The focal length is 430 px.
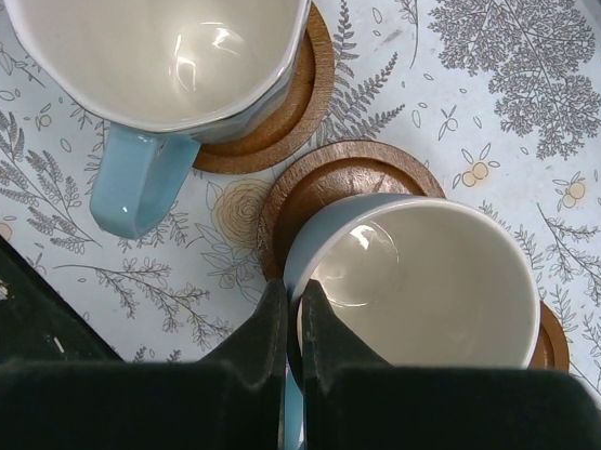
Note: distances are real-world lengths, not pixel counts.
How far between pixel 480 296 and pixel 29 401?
16.3cm

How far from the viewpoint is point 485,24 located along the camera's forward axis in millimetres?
237

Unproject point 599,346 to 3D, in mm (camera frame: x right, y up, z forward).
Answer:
(188, -77, 262)

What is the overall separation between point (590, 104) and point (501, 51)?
0.062m

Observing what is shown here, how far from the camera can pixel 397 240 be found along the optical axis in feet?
0.685

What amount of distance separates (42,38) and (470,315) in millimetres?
172

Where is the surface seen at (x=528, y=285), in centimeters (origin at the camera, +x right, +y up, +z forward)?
(7.7, -2.0, 14.2)

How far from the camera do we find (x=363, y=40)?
0.770ft

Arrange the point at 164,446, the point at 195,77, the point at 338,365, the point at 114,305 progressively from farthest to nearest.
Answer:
1. the point at 114,305
2. the point at 195,77
3. the point at 338,365
4. the point at 164,446

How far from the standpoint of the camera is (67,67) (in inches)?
4.72

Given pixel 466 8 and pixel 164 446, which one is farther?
pixel 466 8

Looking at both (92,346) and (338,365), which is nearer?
(338,365)

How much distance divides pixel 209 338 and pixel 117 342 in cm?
5.4

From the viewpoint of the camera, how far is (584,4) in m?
0.239

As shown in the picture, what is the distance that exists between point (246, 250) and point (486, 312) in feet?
0.435

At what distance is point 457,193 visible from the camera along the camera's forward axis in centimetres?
24.7

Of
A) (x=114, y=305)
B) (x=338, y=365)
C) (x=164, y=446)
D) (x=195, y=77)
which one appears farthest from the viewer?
(x=114, y=305)

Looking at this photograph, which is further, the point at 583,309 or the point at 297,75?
the point at 583,309

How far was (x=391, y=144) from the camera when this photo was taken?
9.52 inches

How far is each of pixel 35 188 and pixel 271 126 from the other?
0.135 m

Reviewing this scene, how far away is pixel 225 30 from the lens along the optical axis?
21.7cm

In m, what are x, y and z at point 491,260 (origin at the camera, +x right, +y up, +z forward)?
(0.070, -0.013, 0.155)

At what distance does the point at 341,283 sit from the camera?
0.221 m
